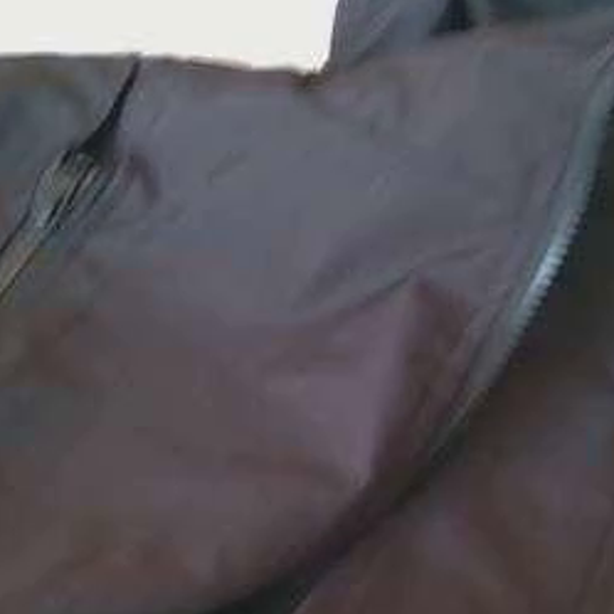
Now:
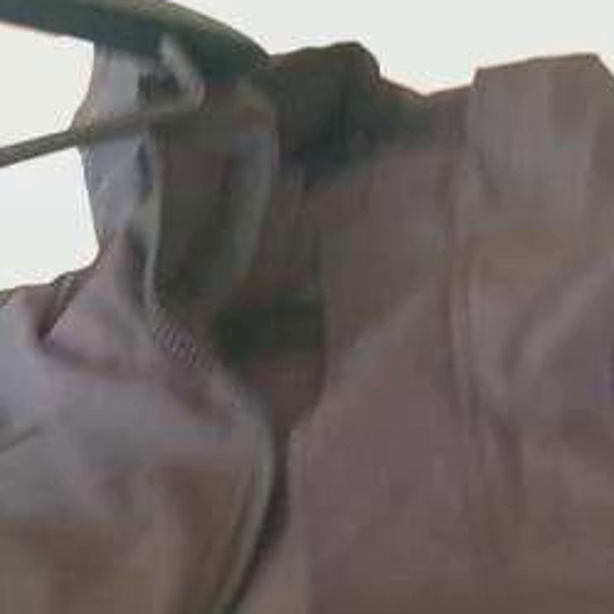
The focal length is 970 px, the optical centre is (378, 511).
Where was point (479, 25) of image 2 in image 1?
out of view
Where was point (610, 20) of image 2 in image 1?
out of view
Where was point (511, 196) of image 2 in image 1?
out of view
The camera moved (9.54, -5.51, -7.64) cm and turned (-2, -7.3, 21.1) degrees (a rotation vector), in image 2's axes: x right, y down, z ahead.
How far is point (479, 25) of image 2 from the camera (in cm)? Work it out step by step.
In image 1: out of view, so can't triangulate
Estimated depth ≈ 56.7 cm
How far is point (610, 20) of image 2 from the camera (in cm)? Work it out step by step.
In image 1: out of view, so can't triangulate
Estimated depth ≈ 53.6 cm
